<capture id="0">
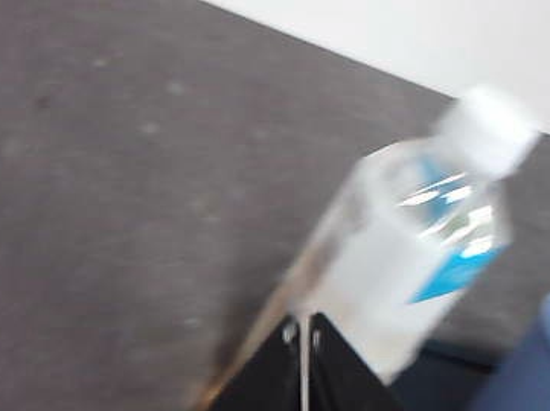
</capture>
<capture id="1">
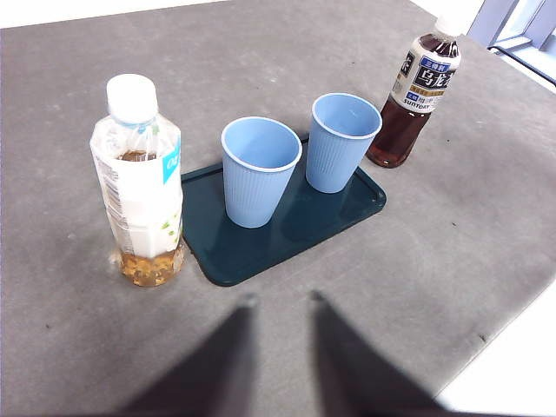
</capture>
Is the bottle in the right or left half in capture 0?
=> right
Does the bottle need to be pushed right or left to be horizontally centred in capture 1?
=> right
